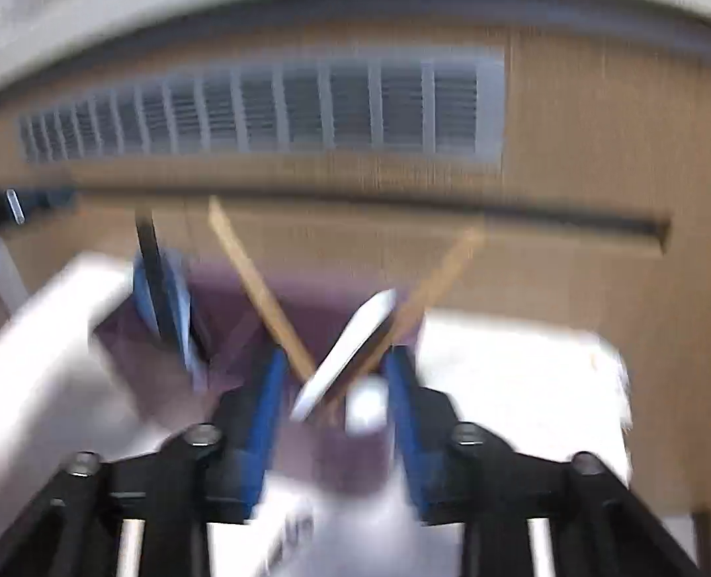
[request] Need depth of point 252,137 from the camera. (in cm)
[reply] Point 252,137 sits about 30.5 cm away.
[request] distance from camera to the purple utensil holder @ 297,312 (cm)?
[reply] Estimated at 23.8 cm.
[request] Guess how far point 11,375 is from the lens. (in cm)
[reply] Close to 29.6 cm.
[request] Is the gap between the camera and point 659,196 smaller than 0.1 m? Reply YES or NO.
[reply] NO
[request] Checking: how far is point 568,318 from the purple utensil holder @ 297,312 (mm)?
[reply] About 233 mm.
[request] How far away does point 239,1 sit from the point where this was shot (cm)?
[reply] It's 23.7 cm away.
